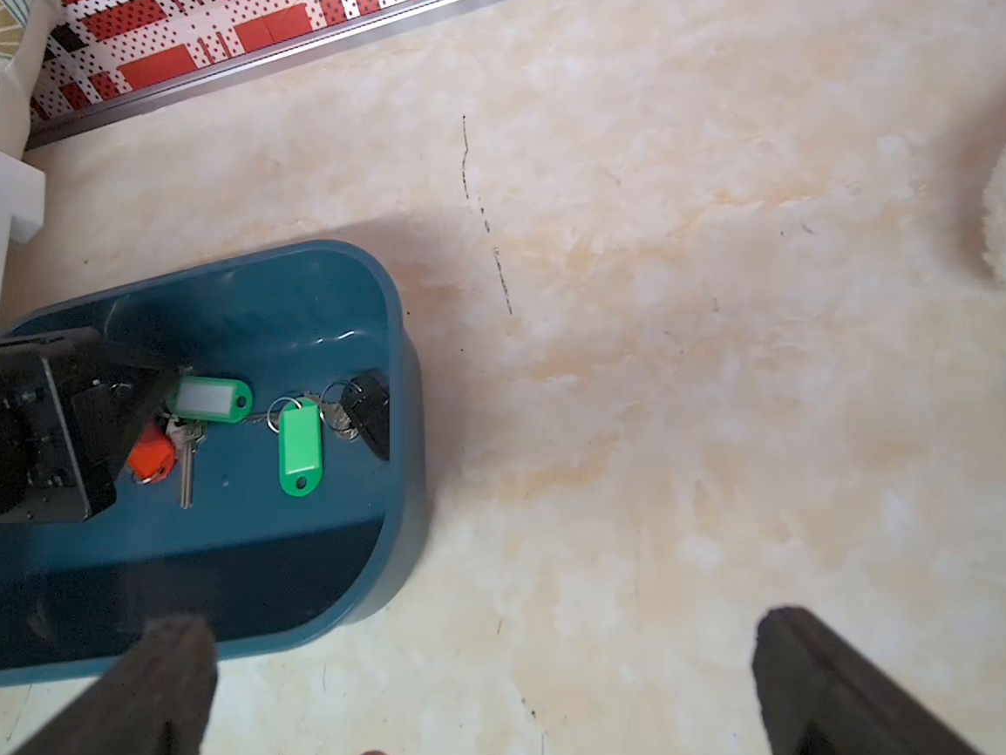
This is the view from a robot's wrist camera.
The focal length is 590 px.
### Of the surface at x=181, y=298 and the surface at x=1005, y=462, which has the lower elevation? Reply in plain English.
It's the surface at x=1005, y=462.

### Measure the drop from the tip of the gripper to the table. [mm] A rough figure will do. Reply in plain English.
The tips are 169 millimeters up.

